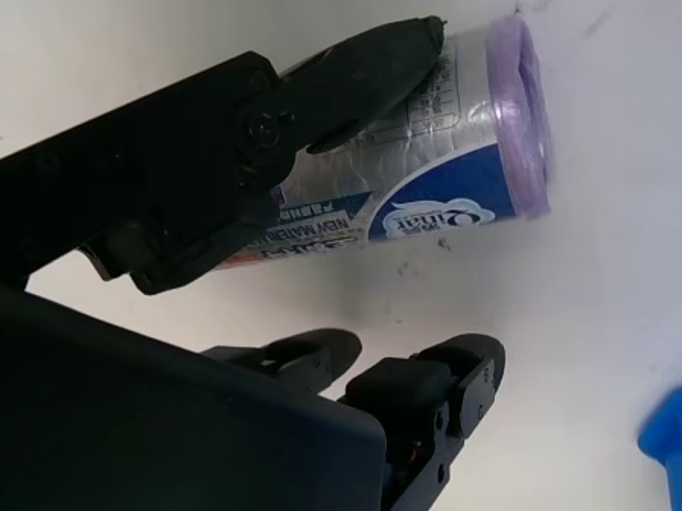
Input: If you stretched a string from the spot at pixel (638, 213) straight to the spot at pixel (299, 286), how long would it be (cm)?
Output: 12.3cm
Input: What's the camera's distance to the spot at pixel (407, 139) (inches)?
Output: 5.2in
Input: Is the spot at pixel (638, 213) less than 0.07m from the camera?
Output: no
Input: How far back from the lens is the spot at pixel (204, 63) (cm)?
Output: 18.6cm
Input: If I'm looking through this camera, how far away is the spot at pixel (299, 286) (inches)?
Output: 9.3in
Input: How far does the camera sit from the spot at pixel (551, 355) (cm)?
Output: 22.7cm
